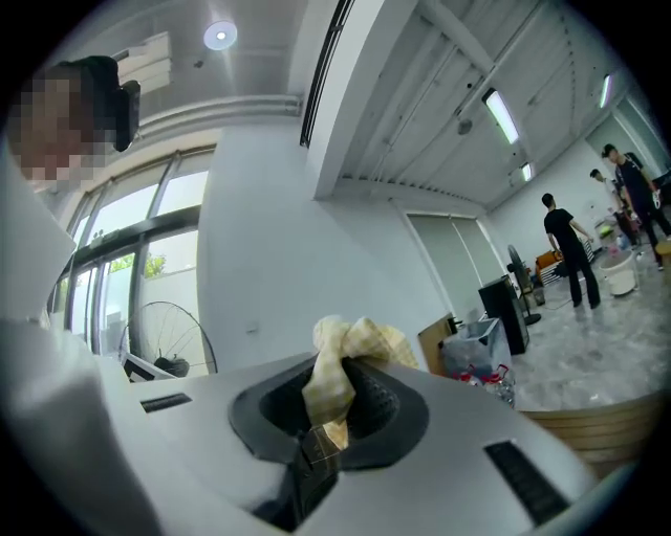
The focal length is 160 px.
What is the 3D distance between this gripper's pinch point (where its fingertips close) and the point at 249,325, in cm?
111.2

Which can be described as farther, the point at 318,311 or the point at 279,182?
the point at 279,182

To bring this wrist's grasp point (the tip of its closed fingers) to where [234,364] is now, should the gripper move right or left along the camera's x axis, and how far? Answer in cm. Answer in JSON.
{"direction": "left", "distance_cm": 67.3}

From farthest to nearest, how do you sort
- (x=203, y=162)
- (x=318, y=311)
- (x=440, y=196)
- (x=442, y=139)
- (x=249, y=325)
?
1. (x=440, y=196)
2. (x=203, y=162)
3. (x=442, y=139)
4. (x=318, y=311)
5. (x=249, y=325)

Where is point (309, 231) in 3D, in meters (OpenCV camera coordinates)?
(-0.246, -0.375, 1.424)

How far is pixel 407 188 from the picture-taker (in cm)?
215.3

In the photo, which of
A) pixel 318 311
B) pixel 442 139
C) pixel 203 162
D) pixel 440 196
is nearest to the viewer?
pixel 318 311

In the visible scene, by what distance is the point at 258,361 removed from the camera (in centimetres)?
92.1

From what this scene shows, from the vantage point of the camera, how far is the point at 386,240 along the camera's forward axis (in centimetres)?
170.0

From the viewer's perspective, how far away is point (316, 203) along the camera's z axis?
1.583 m

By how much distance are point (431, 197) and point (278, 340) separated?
9.992 feet

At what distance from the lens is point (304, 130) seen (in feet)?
5.771

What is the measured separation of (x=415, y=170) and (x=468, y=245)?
2.000 m

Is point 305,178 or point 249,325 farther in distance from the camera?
point 305,178

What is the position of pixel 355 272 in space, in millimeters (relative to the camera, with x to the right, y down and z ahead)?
(176, 3, 1416)

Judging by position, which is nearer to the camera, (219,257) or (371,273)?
(219,257)

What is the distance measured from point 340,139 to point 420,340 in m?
1.917

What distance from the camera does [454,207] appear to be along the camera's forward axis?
2.775 metres

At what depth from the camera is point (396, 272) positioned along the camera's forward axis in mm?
1574

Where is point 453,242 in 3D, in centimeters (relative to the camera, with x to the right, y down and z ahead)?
(215.3, -55.5, 250.4)

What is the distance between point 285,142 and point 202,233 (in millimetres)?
1817

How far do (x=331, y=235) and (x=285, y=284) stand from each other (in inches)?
25.45

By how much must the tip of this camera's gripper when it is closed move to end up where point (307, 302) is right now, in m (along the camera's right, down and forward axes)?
(-0.212, 0.174, 1.077)

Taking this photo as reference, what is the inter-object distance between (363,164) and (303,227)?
1.061 m

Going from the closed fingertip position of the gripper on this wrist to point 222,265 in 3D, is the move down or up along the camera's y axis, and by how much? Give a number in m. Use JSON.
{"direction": "up", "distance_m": 0.108}

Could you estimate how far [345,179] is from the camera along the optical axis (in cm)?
175.6

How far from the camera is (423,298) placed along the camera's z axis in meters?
1.564
